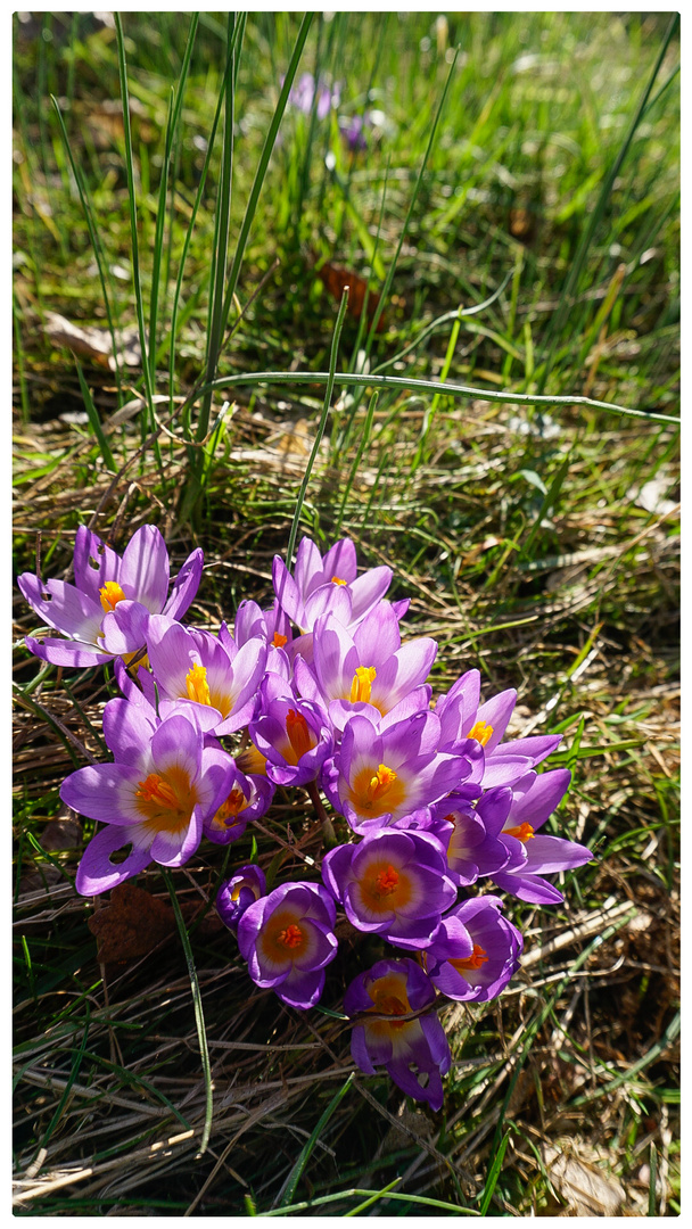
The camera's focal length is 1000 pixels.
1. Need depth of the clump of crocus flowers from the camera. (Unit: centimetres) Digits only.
28.4
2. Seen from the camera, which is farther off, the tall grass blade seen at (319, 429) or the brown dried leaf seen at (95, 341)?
brown dried leaf
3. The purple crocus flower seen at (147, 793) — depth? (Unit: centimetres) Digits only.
27.6
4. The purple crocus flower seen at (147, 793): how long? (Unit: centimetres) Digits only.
5.6
